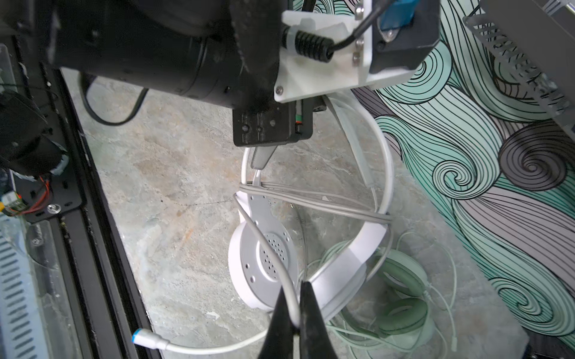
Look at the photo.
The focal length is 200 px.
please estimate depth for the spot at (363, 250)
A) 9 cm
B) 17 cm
B

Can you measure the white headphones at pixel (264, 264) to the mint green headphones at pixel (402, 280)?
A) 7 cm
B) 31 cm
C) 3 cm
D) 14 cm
B

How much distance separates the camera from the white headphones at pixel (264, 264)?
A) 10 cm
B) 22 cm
B

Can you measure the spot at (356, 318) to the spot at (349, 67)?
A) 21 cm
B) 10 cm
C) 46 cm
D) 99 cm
C

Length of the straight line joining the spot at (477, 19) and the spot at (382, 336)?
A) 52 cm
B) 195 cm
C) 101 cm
A

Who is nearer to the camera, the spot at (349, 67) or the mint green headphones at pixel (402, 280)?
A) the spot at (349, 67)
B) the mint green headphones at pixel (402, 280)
A

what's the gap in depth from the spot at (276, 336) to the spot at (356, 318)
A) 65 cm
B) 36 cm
B

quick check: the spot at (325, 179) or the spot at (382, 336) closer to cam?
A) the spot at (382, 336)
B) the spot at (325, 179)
A

